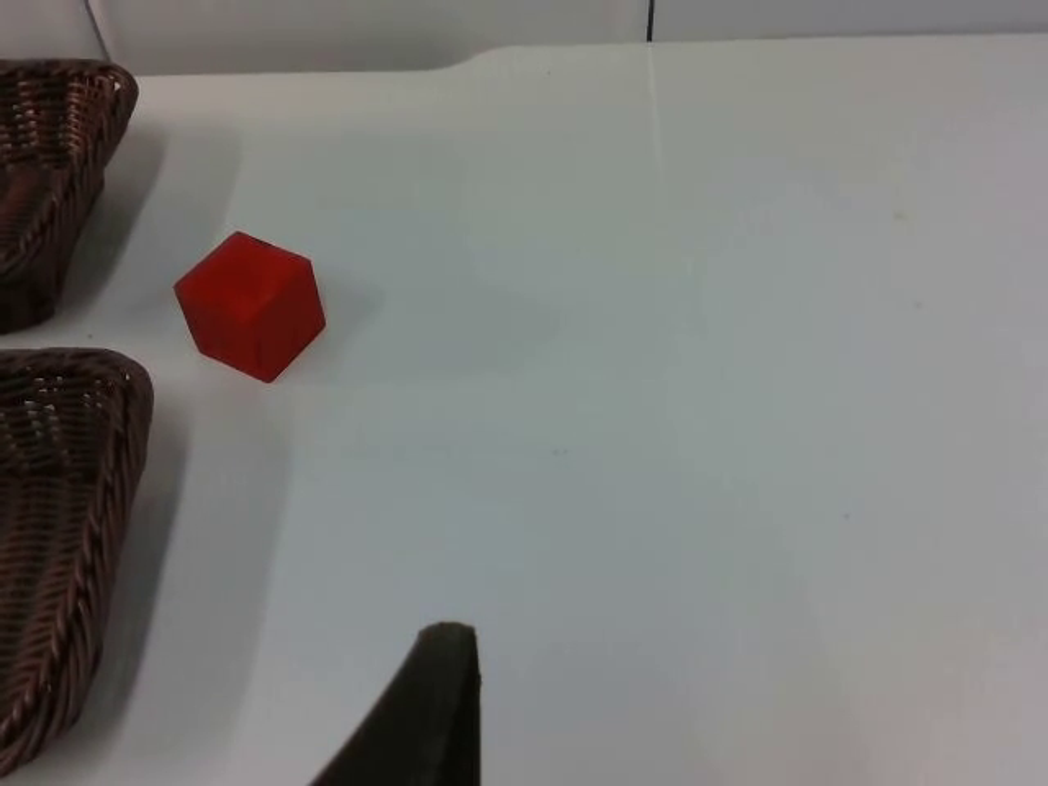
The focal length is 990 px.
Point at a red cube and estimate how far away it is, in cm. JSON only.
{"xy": [251, 305], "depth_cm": 49.5}
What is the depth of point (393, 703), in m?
0.095
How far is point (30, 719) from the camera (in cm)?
34.6
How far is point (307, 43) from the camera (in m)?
0.731
